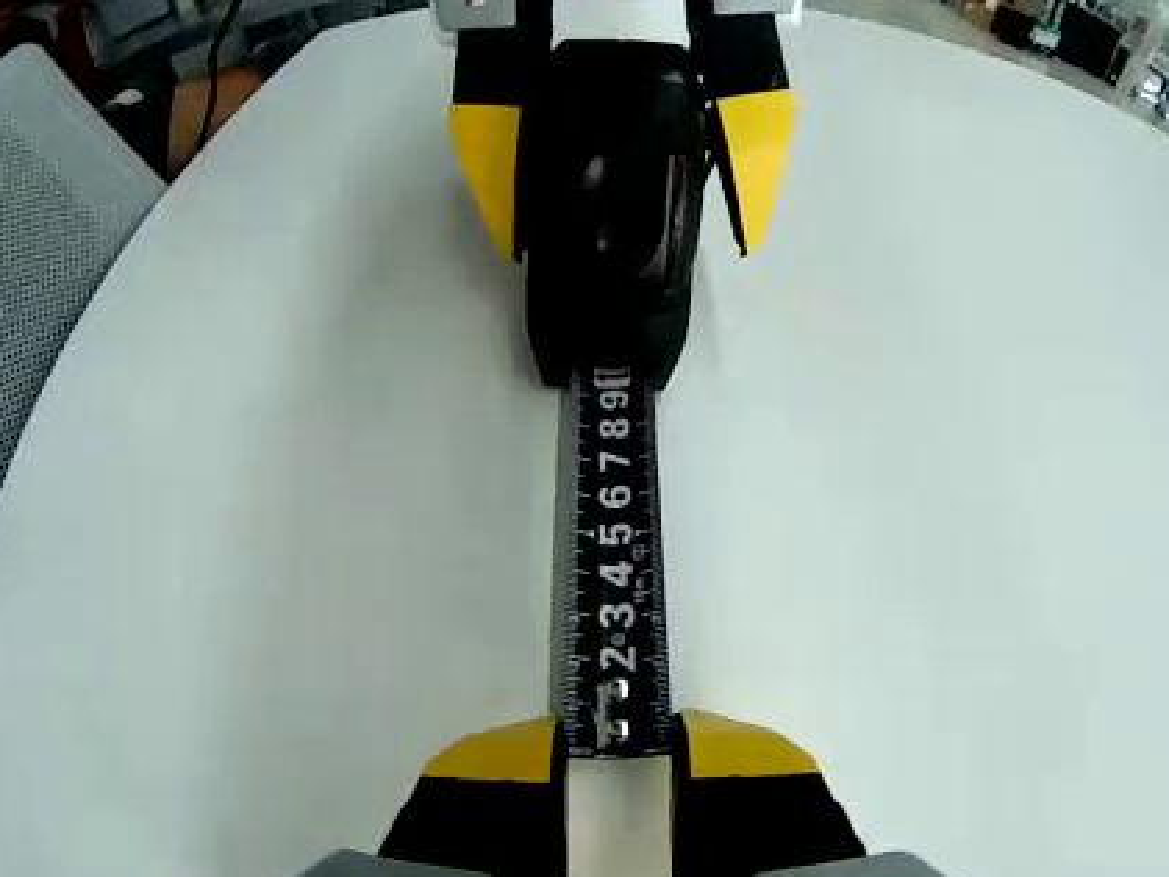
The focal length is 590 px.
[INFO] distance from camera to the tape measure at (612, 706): 11.4cm
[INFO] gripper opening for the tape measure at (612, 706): 2.3cm
